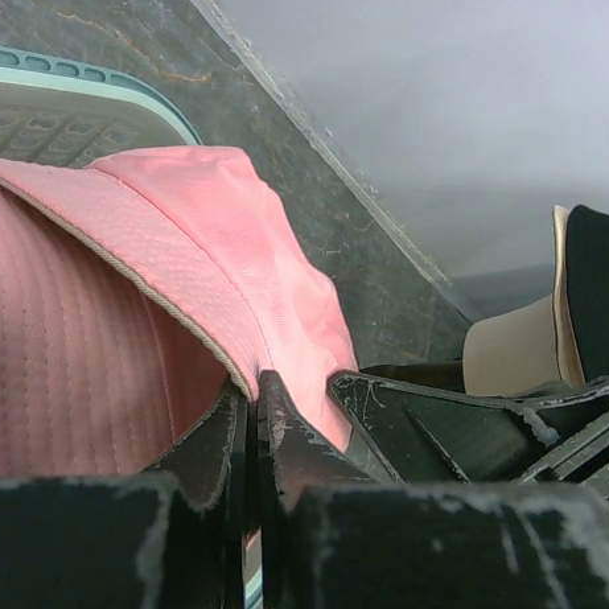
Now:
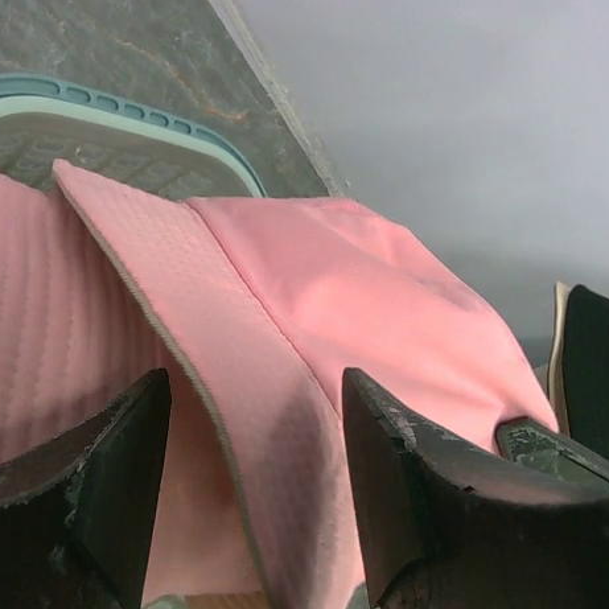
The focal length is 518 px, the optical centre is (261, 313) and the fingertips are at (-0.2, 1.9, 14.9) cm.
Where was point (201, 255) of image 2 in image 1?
[142, 216]
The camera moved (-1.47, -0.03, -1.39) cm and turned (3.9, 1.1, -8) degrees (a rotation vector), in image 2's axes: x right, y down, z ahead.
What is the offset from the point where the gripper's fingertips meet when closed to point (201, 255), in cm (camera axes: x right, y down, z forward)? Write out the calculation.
Match in image 1: (142, 216)
Lens distortion: small
With the camera's turn undone = (142, 216) rotated by (-3.9, -1.1, 8) degrees = (145, 236)
Disparity in x = 145 - 201 = -56 px
Pixels from centre = 145 - 261 = -116 px
Depth = (focal length * move right - pixels from centre * move ahead) / disparity = (518 * (-1.47) - (-116) * (-1.39)) / (-56) = (-761.46 - 161.24) / (-56) = -922.7 / (-56) = 16.5 cm
Right of the camera = (x - centre x) * depth / focal length = (201 - 261) * 16.5 / 518 = -1.9 cm
Down from the camera = (y - centre y) * depth / focal length = (255 - 313) * 16.5 / 518 = -1.8 cm
From the fingertips = (right, down, depth) - fingertips = (-1.9, -1.8, 16.5) - (-0.2, 1.9, 14.9) = (-1.7, -3.7, 1.6) cm
Between the fingers? no
